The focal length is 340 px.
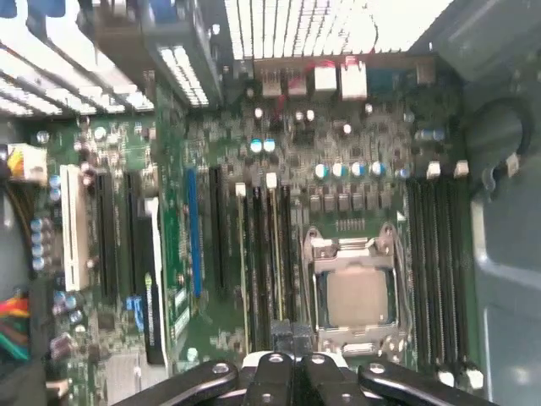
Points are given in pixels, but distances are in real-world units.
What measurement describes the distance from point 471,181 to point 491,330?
0.354 feet

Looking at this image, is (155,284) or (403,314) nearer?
(155,284)

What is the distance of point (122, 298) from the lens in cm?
24.3

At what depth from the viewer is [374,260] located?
24.1 cm

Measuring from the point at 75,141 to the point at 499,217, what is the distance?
0.305 metres

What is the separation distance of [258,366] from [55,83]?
18.7 centimetres

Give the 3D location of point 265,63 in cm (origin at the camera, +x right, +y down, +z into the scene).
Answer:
(-0.2, -9.5, 21.8)

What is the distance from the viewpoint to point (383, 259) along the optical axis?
0.793 feet

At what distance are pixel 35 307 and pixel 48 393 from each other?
0.205 ft

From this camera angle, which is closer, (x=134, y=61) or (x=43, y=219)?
(x=134, y=61)

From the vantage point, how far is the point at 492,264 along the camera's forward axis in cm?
23.4

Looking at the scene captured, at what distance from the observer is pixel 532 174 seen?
195 millimetres

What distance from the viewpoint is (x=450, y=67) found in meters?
0.238

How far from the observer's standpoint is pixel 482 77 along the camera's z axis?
19.6 centimetres

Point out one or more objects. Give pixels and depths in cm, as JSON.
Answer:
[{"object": "CPU socket", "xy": [354, 296], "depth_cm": 24.0}]

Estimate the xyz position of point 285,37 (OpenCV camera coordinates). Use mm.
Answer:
(9, -98, 191)

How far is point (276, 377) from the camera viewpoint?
0.328ft

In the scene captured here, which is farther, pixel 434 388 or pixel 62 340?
pixel 62 340
